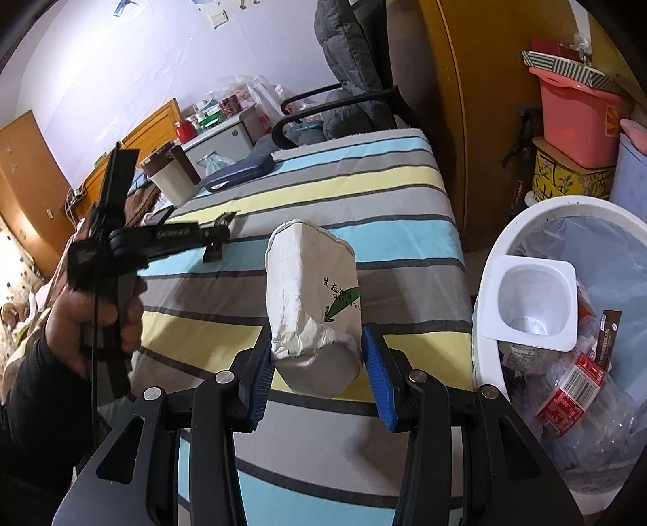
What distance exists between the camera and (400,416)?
62 mm

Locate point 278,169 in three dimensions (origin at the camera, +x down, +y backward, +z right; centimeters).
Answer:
(-16.6, -39.4, -6.5)

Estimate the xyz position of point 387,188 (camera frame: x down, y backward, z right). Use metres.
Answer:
(-0.084, -0.248, 0.076)

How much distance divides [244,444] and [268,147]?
2.421 feet

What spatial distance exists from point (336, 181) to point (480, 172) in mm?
502

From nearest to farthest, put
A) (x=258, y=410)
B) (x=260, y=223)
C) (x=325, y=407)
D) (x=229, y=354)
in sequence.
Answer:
1. (x=258, y=410)
2. (x=325, y=407)
3. (x=229, y=354)
4. (x=260, y=223)

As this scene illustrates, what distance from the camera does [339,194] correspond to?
0.272m

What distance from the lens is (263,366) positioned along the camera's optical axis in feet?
0.288

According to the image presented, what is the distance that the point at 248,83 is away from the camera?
2.885 ft

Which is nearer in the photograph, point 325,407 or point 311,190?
point 325,407

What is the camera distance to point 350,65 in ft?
1.280

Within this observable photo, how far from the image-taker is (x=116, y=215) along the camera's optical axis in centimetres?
14.4

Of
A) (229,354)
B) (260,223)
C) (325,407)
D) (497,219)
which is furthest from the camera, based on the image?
(497,219)

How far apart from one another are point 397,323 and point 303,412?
0.258 ft

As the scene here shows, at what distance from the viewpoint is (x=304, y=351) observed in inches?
3.85

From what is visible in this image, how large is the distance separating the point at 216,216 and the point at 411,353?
328 mm

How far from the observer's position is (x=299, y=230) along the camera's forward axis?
0.130m

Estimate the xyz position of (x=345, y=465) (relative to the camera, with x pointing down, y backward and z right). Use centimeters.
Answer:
(10.2, -9.9, 1.5)

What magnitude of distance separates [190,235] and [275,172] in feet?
0.791

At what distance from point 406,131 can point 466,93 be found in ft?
0.858

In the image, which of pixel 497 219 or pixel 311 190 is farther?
pixel 497 219

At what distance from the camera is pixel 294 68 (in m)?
0.932
